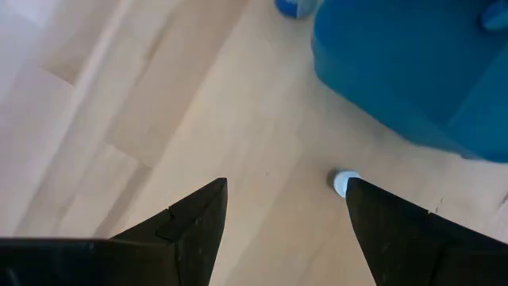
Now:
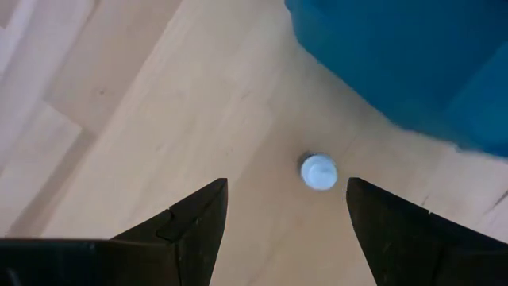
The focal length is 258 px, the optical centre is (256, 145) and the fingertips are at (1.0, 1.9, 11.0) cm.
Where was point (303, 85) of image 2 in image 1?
[325, 114]
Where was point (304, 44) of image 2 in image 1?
[323, 79]
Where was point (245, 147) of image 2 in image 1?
[281, 169]
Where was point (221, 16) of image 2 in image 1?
[253, 62]
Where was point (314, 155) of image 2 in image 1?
[342, 172]
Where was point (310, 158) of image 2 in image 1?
[339, 175]
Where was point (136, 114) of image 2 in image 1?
[185, 147]
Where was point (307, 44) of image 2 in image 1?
[325, 79]
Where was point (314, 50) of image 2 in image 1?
[331, 83]
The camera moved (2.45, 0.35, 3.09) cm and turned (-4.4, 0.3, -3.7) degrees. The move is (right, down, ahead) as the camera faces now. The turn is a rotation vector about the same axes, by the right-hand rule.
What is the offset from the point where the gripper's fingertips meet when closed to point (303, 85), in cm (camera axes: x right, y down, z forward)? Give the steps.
In image 1: (325, 114)
Lens distortion: small
With the camera's turn undone = (325, 114) rotated by (4.4, -0.3, 3.7) degrees = (327, 98)
Shift in x = 327 - 303 = 24 px
Pixels from centre = 327 - 256 = 71 px
Depth = (focal length * move right - pixels from centre * move ahead) / shift = (258 * 2.45 - 71 * 3.09) / 24 = (632.1 - 219.39) / 24 = 412.71 / 24 = 17.2 cm
Right of the camera = (x - centre x) * depth / focal length = (303 - 256) * 17.2 / 258 = 3.1 cm
Down from the camera = (y - centre y) * depth / focal length = (85 - 145) * 17.2 / 258 = -4.0 cm
From the fingertips = (right, down, depth) - fingertips = (3.1, -4.0, 17.2) - (1.0, 1.9, 11.0) = (2.1, -5.9, 6.2) cm
Would closing now pinch that exact spot? no
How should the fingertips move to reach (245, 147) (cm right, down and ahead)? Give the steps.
In image 1: (281, 169)
Lens distortion: small
With the camera's turn undone = (281, 169) rotated by (4.4, -0.3, 3.7) degrees = (279, 151)
Shift in x = 279 - 245 = 34 px
Pixels from centre = 279 - 256 = 23 px
Depth = (focal length * move right - pixels from centre * move ahead) / shift = (258 * 2.45 - 23 * 3.09) / 34 = (632.1 - 71.07) / 34 = 561.03 / 34 = 16.5 cm
Right of the camera = (x - centre x) * depth / focal length = (245 - 256) * 16.5 / 258 = -0.7 cm
Down from the camera = (y - centre y) * depth / focal length = (147 - 145) * 16.5 / 258 = 0.1 cm
From the fingertips = (right, down, depth) - fingertips = (-0.7, 0.1, 16.5) - (1.0, 1.9, 11.0) = (-1.7, -1.8, 5.5) cm
Would closing now pinch that exact spot? no
